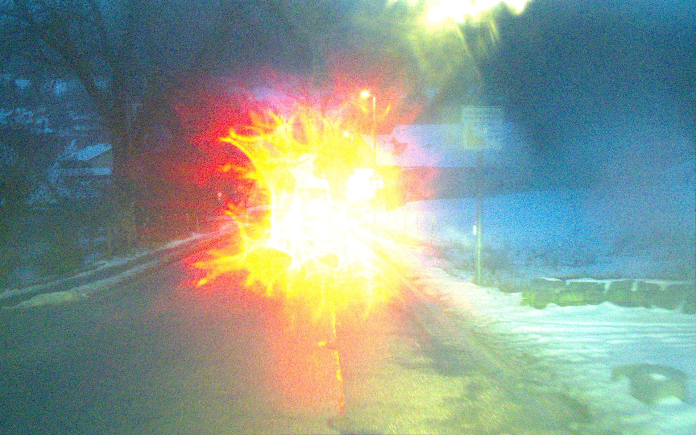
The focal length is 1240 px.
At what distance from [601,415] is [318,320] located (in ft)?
23.7

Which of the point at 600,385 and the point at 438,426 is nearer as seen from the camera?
the point at 438,426

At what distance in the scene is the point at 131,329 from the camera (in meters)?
14.8

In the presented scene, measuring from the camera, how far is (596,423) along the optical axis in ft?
27.4

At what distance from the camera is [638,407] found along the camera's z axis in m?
8.53

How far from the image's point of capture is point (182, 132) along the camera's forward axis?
151 feet

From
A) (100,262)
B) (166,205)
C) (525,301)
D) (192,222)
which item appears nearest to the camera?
(525,301)

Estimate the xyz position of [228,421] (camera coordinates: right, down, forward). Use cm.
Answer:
(-79, 139, 832)

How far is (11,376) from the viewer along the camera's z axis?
36.2ft

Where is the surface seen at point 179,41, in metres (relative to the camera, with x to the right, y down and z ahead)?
(-5.94, -6.10, 44.43)

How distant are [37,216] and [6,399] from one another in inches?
890

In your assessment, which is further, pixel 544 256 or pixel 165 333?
pixel 544 256

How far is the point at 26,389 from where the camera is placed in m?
10.1

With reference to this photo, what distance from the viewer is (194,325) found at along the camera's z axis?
15417mm

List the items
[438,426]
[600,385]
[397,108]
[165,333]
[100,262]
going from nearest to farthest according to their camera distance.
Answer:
[438,426]
[600,385]
[165,333]
[100,262]
[397,108]

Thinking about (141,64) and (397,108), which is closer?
(141,64)

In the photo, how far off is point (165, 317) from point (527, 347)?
5.81 m

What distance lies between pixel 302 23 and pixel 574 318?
3610 centimetres

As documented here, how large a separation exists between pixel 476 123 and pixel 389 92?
2037 inches

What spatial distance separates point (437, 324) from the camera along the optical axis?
14.8m

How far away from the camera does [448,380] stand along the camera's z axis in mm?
10427

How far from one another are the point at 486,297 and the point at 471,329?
11.2ft

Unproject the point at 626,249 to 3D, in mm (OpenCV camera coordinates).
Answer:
(7636, 991, 33746)
